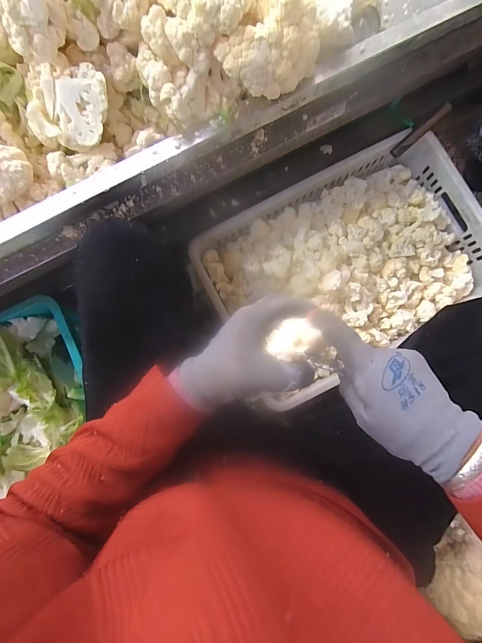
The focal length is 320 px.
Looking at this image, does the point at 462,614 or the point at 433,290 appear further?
the point at 433,290

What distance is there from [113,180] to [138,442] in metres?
0.33

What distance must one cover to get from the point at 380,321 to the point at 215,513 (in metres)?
0.52

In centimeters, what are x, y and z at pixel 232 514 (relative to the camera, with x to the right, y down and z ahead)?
(-0.5, 11.1, 18.4)

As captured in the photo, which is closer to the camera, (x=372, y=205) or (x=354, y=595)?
(x=354, y=595)

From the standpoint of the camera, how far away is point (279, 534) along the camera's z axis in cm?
18.2

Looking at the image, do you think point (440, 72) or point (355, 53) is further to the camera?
point (440, 72)

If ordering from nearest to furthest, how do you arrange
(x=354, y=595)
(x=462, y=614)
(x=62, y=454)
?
(x=354, y=595) < (x=62, y=454) < (x=462, y=614)

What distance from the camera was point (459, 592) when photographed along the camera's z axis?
0.45 m

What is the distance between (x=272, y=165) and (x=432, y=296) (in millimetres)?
402

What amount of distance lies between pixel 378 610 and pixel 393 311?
519 millimetres

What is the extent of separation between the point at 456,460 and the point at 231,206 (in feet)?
1.81

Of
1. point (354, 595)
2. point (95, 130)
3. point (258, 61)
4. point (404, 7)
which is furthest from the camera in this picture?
point (404, 7)

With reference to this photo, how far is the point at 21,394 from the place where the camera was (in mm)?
548

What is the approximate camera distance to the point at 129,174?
0.42 metres

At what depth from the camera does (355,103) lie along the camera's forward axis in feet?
1.61

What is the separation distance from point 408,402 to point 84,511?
0.29 metres

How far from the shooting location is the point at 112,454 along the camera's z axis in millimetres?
282

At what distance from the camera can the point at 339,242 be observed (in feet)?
2.02

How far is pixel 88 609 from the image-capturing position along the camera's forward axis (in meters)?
0.16

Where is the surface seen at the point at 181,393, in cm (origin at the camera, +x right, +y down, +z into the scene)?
(-5.3, 6.4, 28.6)

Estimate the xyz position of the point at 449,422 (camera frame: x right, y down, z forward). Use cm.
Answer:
(16.7, 8.1, 25.7)

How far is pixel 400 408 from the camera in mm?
256
